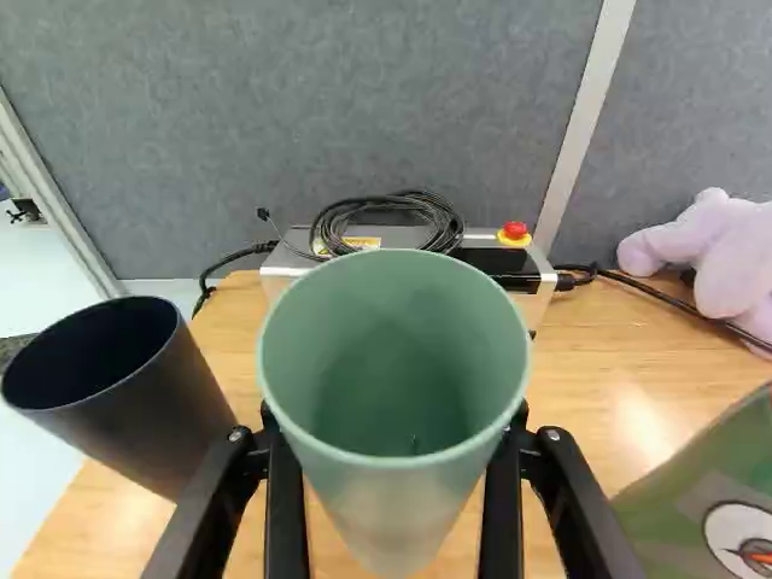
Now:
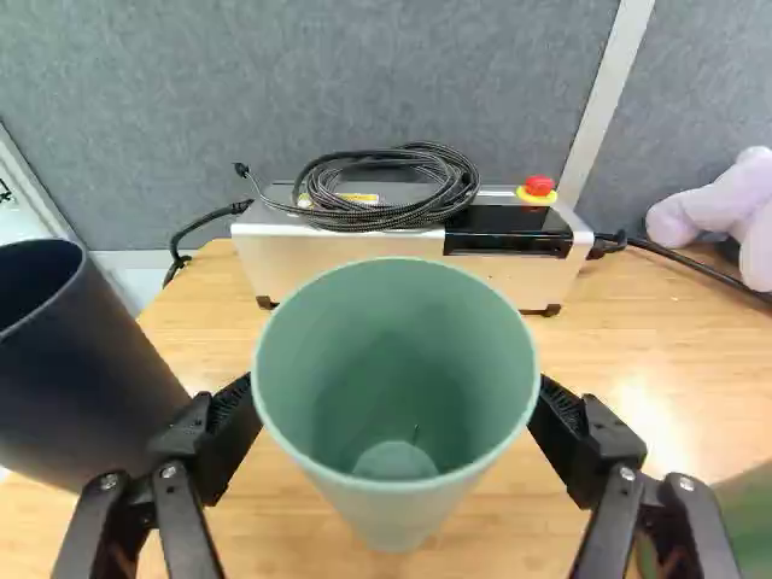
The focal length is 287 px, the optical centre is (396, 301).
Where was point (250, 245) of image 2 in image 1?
[273, 283]
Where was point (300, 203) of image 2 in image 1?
[315, 247]
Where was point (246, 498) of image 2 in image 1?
hidden
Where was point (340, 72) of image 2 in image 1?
[349, 135]
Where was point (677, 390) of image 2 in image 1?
[633, 405]
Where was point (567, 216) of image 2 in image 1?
[537, 258]
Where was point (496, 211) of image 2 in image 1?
[480, 253]
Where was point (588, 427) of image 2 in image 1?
moved
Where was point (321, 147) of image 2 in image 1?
[332, 195]
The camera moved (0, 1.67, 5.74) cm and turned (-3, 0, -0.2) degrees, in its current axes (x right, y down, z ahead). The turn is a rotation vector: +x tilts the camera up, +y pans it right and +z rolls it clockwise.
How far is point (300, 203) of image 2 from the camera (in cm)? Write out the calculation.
Match in image 1: (315, 247)
Lens distortion: small
Corrected for the turn = (315, 247) rotated by (3, 0, 0.2) degrees = (314, 231)
Parallax in y = 231 - 203 = 28 px
Pixels from centre = 231 - 301 = -70 px
Depth = (focal length × move down - pixels from centre × move ahead) / parallax = (287 × 1.67 - (-70) × 5.74) / 28 = (479.29 - (-401.8)) / 28 = 881.09 / 28 = 31.5 cm
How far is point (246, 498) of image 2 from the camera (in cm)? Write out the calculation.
Match in image 1: hidden, so can't triangulate
Depth by eye ≈ 19.9 cm
